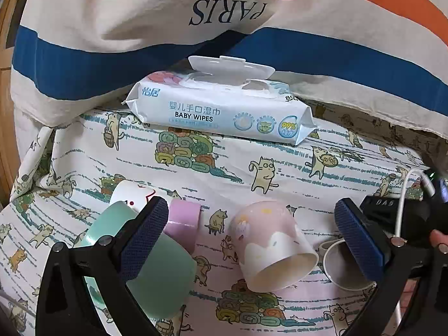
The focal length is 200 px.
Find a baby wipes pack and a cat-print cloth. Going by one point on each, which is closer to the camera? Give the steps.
Baby wipes pack: pixel (228, 96), depth ≈ 19.9 cm
Cat-print cloth: pixel (312, 170), depth ≈ 23.6 cm
Comparison: 19.9 < 23.6
Closer to the camera: baby wipes pack
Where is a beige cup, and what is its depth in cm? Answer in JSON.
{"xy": [275, 253], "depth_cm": 16.3}
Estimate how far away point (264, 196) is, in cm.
25.0
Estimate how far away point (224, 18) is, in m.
0.214
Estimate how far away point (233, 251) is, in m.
0.240
